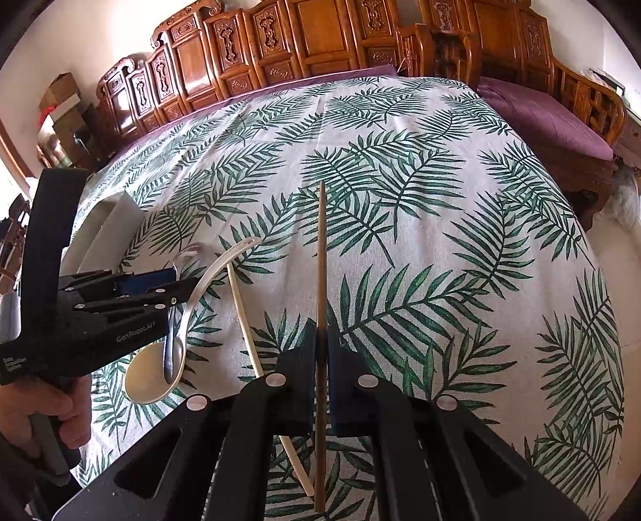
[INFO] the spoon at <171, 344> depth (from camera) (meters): 0.166
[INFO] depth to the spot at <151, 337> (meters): 0.114
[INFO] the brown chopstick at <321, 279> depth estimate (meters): 0.145
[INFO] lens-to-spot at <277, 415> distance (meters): 0.066
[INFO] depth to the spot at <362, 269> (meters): 0.182
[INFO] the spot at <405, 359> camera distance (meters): 0.139
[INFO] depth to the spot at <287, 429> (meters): 0.064
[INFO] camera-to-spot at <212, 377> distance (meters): 0.156
